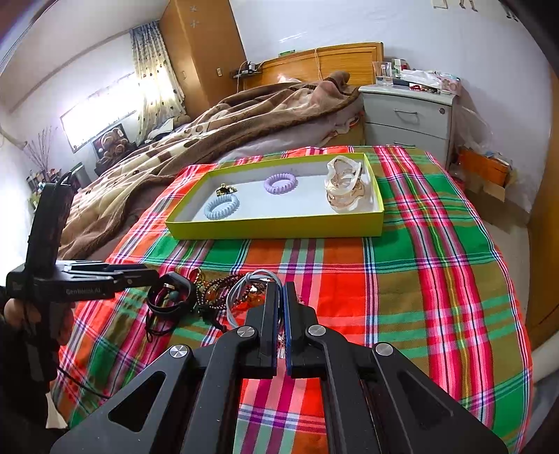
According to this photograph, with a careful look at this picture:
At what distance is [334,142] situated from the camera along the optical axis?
791 millimetres

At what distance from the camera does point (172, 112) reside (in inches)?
81.84

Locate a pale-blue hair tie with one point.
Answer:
(245, 290)

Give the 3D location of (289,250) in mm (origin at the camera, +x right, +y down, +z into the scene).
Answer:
(13, 17, 230)

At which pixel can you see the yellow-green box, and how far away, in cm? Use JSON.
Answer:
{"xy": [280, 227], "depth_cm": 23.0}

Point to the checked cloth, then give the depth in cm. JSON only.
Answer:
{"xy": [419, 279], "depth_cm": 16.3}

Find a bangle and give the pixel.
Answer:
[346, 189]

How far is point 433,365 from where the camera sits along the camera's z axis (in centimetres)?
10.7

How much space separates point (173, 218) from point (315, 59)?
1476 millimetres

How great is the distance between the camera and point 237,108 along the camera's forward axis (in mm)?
1200

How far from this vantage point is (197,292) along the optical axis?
7.87 inches

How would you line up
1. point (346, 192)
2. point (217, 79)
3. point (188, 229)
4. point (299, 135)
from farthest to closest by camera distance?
point (217, 79) > point (299, 135) > point (188, 229) > point (346, 192)

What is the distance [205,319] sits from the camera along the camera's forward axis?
0.612 ft

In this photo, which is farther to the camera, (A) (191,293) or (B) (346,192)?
(B) (346,192)

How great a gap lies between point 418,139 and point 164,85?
262.1cm

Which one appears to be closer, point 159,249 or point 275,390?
point 275,390

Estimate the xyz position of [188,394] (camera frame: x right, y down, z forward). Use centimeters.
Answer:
(-3.0, 5.3, 5.3)

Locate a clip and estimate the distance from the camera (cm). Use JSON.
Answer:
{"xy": [226, 189], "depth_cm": 34.2}

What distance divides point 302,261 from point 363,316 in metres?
0.08

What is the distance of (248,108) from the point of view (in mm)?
1059

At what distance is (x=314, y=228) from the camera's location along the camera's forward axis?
0.728 ft

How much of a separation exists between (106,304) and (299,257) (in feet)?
0.91
